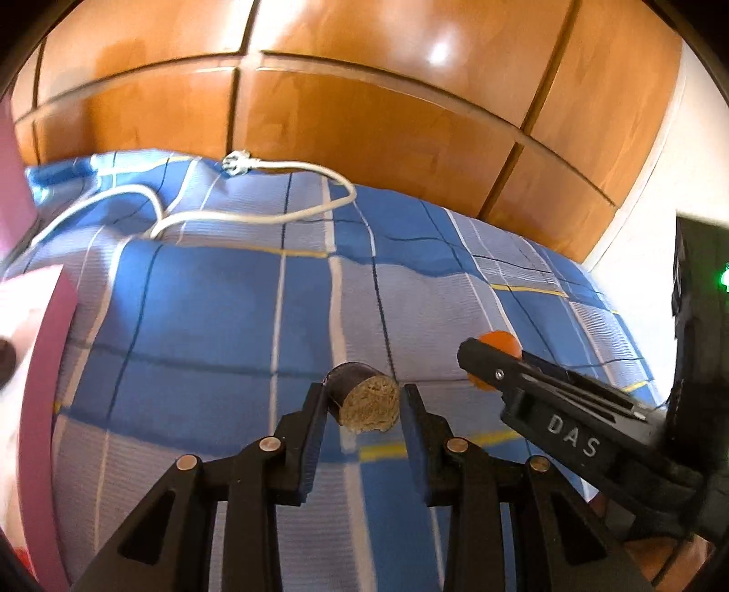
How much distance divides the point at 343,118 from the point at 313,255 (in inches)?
7.80

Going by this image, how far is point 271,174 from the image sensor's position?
0.272m

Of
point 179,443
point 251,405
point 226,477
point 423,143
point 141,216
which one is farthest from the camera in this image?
point 423,143

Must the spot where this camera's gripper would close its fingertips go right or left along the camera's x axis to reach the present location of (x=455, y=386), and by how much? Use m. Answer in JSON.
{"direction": "right", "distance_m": 0.064}

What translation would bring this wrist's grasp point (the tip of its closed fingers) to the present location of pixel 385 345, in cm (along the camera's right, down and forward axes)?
(1.6, -1.6, 5.7)

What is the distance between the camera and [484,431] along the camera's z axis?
160 mm

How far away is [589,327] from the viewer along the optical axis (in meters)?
0.297

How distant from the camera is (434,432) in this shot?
85 mm

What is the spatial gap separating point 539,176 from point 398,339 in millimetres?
404

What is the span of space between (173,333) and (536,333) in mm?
311

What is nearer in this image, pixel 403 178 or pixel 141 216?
pixel 141 216

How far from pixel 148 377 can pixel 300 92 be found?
0.322 metres

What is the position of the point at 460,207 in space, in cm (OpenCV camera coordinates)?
(15.6, -17.2, 39.7)

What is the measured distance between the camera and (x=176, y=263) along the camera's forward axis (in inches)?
6.55

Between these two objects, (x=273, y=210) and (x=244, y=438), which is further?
(x=273, y=210)

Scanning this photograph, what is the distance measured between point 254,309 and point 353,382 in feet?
0.306

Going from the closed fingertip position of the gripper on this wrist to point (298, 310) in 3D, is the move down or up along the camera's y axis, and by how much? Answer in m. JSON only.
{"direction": "up", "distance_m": 0.039}

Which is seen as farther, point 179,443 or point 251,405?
point 251,405

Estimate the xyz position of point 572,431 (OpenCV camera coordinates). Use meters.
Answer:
(0.063, 0.034, 0.061)

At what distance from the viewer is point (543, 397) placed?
0.074 meters

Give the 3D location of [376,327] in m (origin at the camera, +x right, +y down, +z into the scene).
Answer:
(0.010, 0.007, 0.196)

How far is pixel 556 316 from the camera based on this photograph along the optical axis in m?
0.279

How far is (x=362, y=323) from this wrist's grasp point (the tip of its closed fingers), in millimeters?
70

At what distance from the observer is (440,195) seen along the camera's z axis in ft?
1.238

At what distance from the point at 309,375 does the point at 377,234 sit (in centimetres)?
15.8

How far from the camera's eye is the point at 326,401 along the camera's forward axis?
11.3 centimetres

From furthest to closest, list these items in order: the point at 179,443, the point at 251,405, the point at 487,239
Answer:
the point at 487,239
the point at 251,405
the point at 179,443
